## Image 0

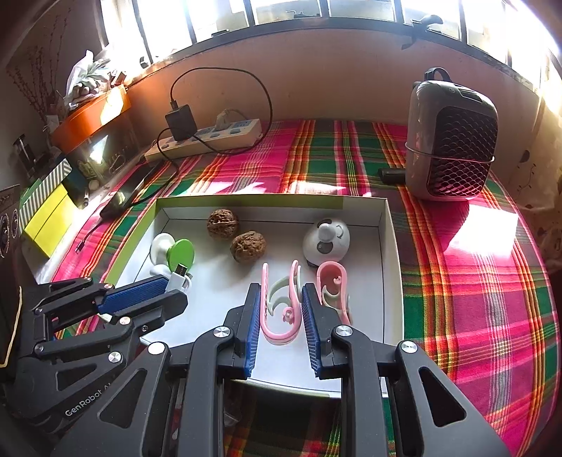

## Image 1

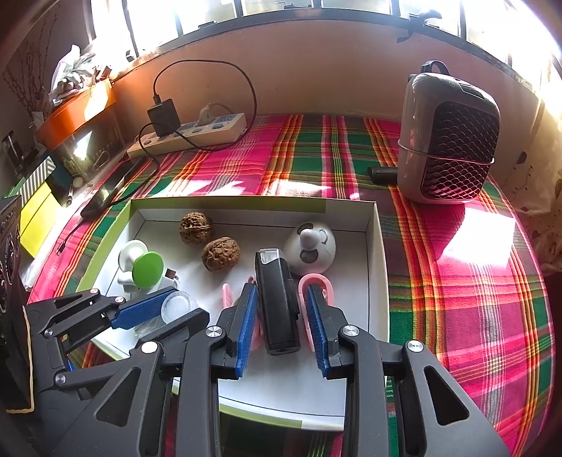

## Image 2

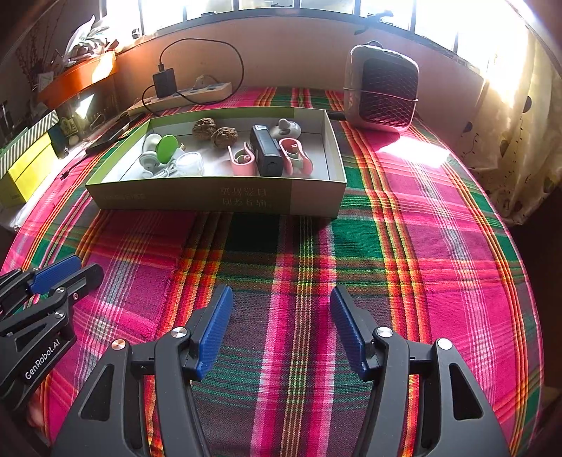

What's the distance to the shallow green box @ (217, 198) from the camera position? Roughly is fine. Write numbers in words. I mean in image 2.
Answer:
fifteen centimetres
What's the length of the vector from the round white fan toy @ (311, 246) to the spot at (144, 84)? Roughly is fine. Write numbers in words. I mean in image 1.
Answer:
fifty-four centimetres
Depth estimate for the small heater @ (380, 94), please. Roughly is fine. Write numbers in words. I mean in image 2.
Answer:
twenty-two centimetres
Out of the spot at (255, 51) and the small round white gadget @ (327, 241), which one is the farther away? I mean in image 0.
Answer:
the spot at (255, 51)
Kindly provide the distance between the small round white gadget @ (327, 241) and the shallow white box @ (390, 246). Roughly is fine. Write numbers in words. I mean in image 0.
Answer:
five centimetres
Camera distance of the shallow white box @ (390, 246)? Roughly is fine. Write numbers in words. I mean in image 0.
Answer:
fourteen centimetres
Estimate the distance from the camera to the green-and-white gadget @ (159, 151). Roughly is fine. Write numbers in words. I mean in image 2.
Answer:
nineteen centimetres
